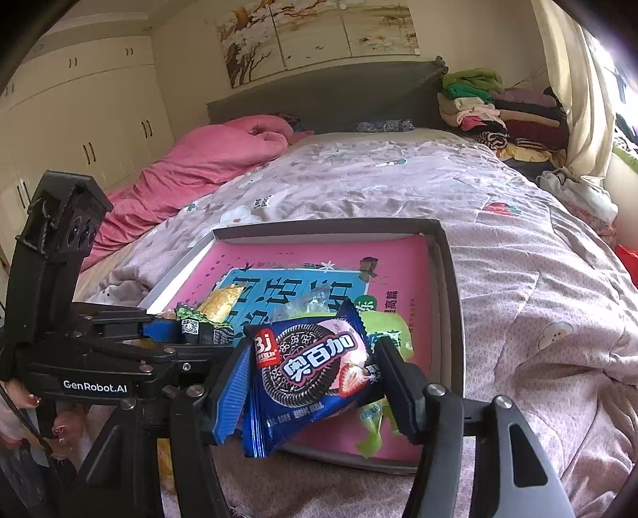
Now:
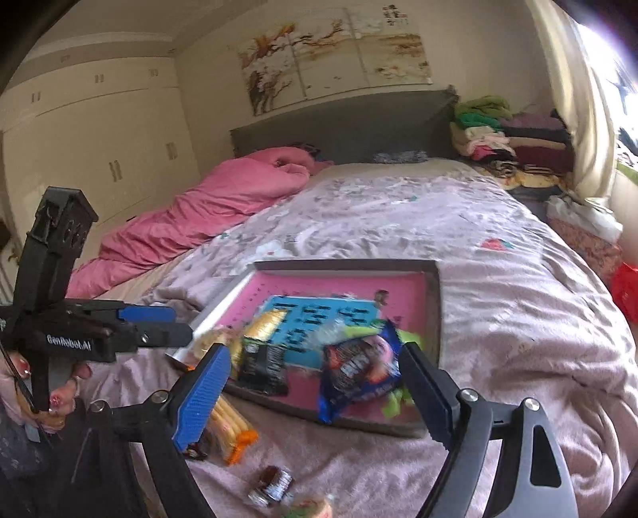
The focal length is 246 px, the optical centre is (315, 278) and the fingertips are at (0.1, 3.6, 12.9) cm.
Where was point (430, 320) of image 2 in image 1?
[434, 297]
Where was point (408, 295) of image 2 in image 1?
[404, 263]
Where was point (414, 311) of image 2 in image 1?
[414, 285]
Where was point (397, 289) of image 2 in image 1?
[389, 257]
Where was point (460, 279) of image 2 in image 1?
[467, 245]
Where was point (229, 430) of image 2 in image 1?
[164, 458]
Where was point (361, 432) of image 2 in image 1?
[344, 470]
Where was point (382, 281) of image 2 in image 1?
[370, 246]
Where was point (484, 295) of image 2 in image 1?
[500, 266]
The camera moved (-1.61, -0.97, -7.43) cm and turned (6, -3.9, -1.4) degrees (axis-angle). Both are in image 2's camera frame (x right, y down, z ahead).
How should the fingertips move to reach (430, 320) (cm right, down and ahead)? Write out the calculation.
Match in image 1: (434, 297)
Lens distortion: small
With the camera's turn undone = (434, 297) rotated by (-6, 3.9, 1.4) degrees = (457, 328)
Parallax in x = 457 − 430 = 27 px
Pixels from centre = 457 − 315 = 142 px
Depth = (focal length × move right − pixels from centre × move ahead) / parallax = (246 × (-1.61) − 142 × (-7.43)) / 27 = (-396.06 − (-1055.06)) / 27 = 659 / 27 = 24.4 cm
Right of the camera ≈ 12.4 cm
Down from the camera ≈ 4.6 cm
From the fingertips = (right, down, depth) − fingertips = (12.4, 4.6, 24.4) − (0.1, 3.6, 12.9) = (12.3, 1.0, 11.5) cm
If I closed now, would that point be between the fingertips? no
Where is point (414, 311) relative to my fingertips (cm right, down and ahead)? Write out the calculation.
Match in image 1: (414, 285)
Lens distortion: too large to triangulate
Estimated depth ≈ 26.6 cm
Right of the camera ≈ 11.4 cm
Down from the camera ≈ 3.8 cm
From the fingertips = (right, down, depth) − fingertips = (11.4, 3.8, 26.6) − (0.1, 3.6, 12.9) = (11.3, 0.2, 13.7) cm
If I closed now, would that point be between the fingertips? no
